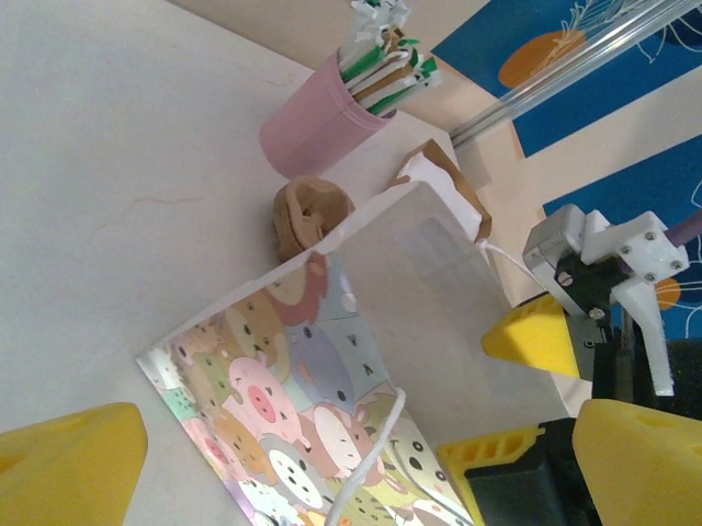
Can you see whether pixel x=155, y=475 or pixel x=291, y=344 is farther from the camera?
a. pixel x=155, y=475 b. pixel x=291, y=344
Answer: a
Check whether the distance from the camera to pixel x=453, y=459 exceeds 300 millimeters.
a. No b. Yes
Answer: a
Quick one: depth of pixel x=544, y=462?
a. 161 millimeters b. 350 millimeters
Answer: a
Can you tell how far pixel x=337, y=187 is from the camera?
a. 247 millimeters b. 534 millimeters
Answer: b
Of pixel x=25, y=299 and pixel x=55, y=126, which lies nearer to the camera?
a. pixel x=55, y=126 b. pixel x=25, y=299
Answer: b
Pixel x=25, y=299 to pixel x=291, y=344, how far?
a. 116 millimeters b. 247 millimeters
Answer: b
